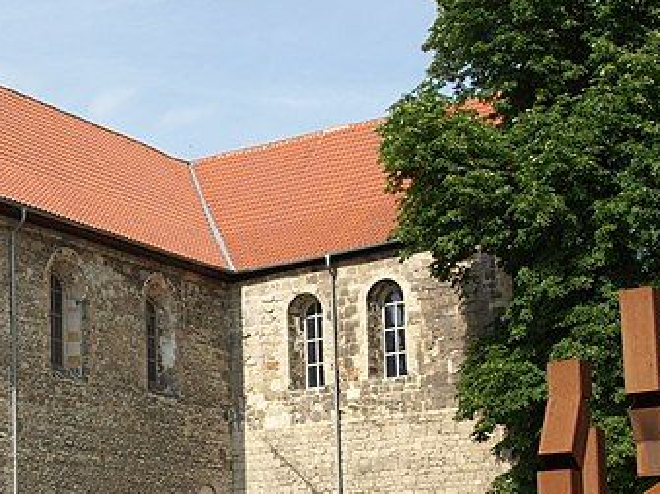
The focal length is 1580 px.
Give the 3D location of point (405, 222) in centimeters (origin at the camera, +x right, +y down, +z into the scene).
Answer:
(127, -40, 2703)

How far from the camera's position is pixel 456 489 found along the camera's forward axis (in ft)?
95.3

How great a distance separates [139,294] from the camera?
96.8ft

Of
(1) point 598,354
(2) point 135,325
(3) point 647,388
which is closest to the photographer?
(3) point 647,388

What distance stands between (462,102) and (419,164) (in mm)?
2052

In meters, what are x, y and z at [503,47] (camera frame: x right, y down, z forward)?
(2.84, -3.28, 26.87)

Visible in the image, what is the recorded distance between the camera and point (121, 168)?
33320 millimetres

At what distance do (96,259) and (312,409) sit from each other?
5.48m

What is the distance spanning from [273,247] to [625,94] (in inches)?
383

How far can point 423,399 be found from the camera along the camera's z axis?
29.7 m

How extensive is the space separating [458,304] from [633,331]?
1658 cm

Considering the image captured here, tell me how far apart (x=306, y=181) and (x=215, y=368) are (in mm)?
5050

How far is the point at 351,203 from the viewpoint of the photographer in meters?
32.6

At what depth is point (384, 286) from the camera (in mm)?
30721

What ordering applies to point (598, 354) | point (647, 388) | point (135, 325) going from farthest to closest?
point (135, 325) > point (598, 354) > point (647, 388)

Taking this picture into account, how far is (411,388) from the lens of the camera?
97.9ft

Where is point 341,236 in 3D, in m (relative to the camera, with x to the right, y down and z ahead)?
(0.22, -0.21, 31.52)

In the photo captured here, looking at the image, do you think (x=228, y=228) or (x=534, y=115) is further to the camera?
(x=228, y=228)

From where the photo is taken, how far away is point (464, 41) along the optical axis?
2732cm

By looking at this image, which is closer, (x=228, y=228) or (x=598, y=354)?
(x=598, y=354)

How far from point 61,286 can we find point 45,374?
1.92 metres

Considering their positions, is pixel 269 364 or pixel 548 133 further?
pixel 269 364

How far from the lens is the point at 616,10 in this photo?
26089 millimetres
